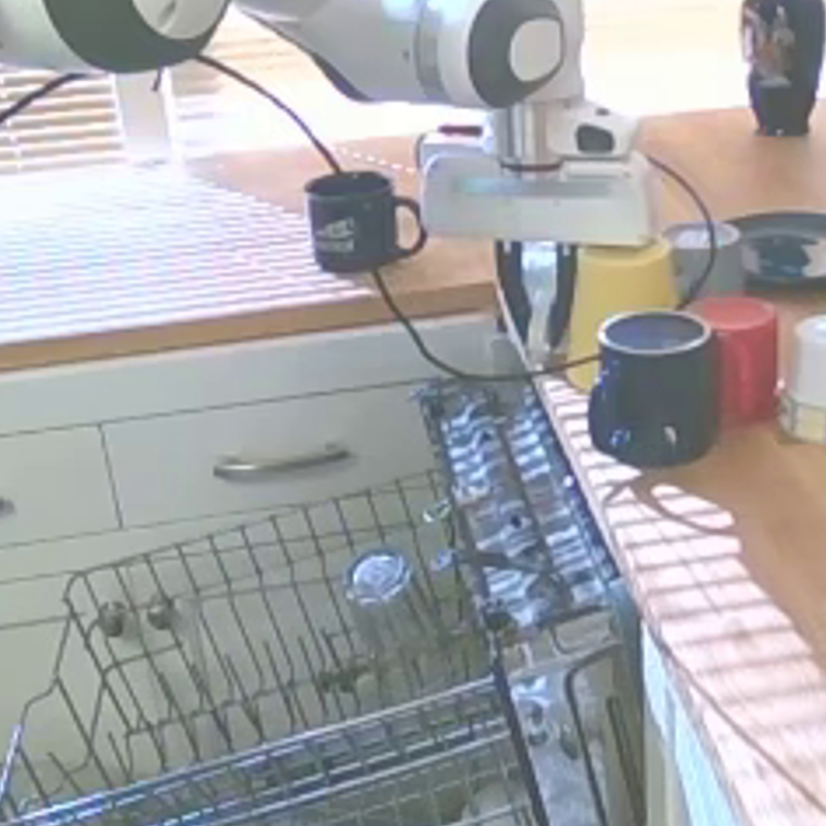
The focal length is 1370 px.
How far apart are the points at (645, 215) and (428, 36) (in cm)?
23.8
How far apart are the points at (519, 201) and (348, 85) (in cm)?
17.7
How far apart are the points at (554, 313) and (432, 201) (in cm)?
14.2
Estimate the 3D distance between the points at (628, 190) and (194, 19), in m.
0.515
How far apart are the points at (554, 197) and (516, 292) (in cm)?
9.8
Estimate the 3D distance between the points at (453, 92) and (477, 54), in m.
0.039
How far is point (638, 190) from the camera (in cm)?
110.4
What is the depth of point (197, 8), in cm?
64.5
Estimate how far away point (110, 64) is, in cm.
64.9
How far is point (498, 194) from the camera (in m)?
1.144
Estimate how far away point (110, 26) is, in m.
0.623
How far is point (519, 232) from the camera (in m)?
1.153
